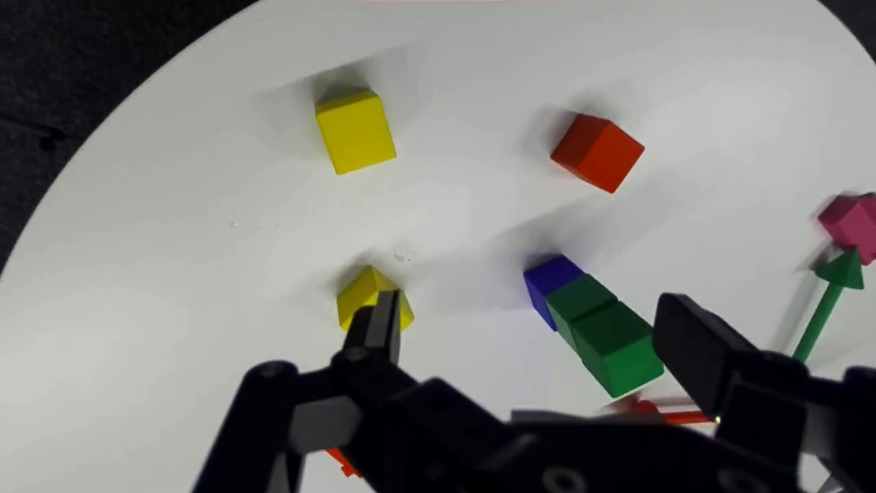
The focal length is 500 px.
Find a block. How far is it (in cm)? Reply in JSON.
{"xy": [597, 151], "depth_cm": 43.1}
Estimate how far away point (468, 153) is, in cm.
44.8
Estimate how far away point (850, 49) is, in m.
0.503
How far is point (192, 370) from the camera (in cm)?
46.6
